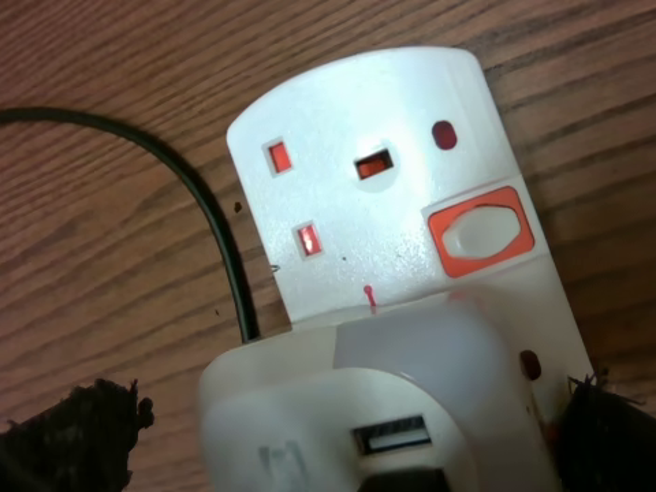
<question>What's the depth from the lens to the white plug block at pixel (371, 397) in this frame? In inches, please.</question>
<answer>2.9 in.</answer>
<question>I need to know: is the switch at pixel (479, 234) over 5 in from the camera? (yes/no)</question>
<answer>No.</answer>
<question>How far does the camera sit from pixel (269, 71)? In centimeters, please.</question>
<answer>13.8 cm.</answer>
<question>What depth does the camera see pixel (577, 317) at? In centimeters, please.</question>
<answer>11.3 cm.</answer>
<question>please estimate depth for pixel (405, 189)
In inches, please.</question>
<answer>4.0 in.</answer>
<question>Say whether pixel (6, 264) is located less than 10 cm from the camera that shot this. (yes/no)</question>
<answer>No.</answer>
